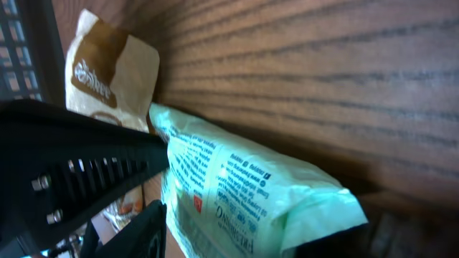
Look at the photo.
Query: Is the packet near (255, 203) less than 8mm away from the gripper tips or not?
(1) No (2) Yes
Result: (1) No
